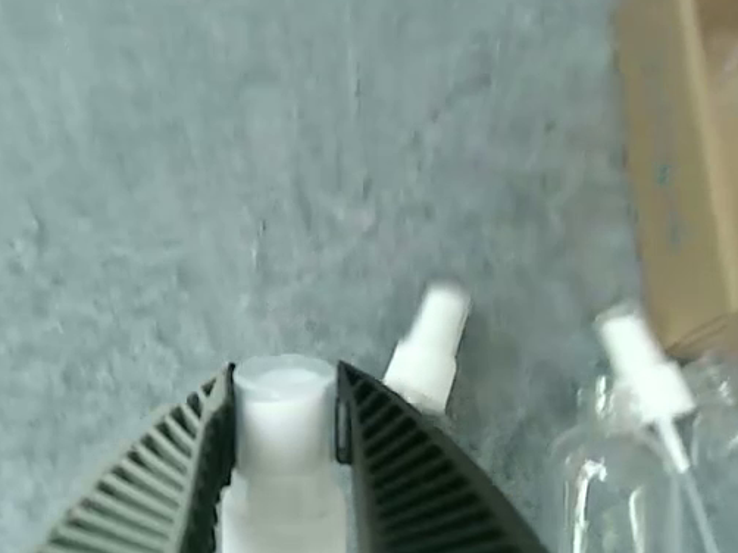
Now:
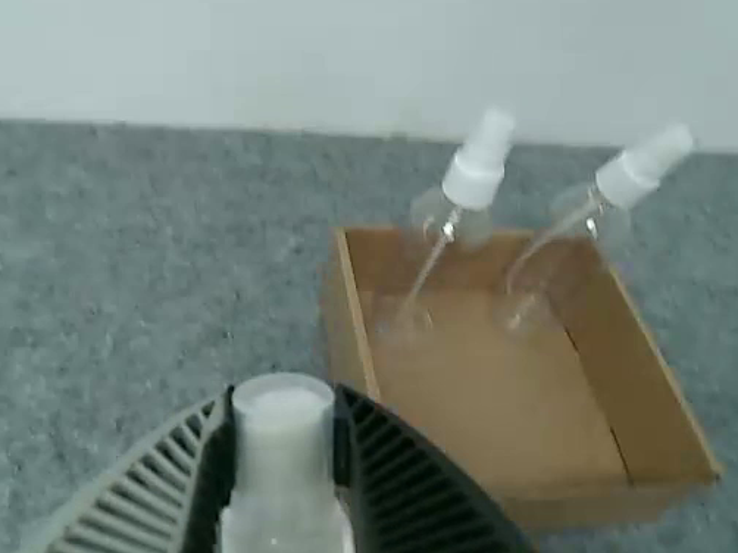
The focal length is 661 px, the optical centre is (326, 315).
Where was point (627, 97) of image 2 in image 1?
out of view
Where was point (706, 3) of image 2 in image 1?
out of view
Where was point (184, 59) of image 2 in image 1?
out of view
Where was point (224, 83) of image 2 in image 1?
out of view
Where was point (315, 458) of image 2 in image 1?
moved
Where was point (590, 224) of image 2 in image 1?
out of view
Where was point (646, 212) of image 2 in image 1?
out of view
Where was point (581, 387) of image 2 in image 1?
out of view
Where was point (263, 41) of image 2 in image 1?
out of view
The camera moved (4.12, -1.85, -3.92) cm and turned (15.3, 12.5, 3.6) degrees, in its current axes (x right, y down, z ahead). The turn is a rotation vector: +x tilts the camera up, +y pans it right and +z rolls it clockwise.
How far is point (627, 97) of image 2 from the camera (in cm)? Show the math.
Same point in image 1: out of view, so can't triangulate
Depth ≈ 57.6 cm
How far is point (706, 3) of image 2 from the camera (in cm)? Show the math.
Same point in image 1: out of view, so can't triangulate
Depth ≈ 51.4 cm
